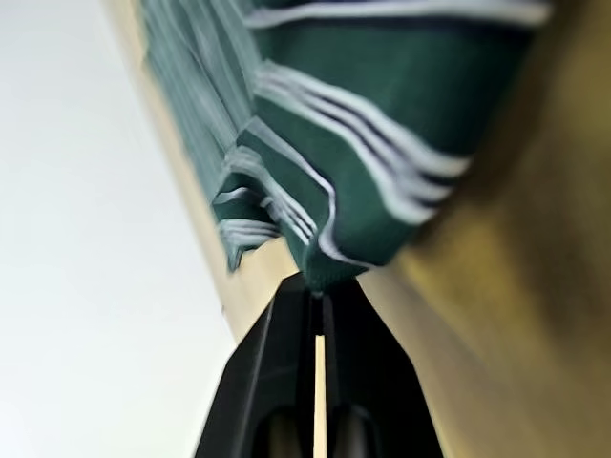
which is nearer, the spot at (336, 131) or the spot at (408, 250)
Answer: spot at (336, 131)
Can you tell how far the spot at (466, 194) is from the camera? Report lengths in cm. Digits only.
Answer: 7.6
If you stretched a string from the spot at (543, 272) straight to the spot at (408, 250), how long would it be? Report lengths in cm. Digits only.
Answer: 4.0
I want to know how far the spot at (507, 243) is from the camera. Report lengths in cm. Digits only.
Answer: 7.1
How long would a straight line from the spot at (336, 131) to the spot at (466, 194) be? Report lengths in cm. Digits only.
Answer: 3.8
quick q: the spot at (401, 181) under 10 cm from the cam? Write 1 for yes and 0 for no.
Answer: 1
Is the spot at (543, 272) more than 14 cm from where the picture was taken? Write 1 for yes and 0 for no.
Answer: 0
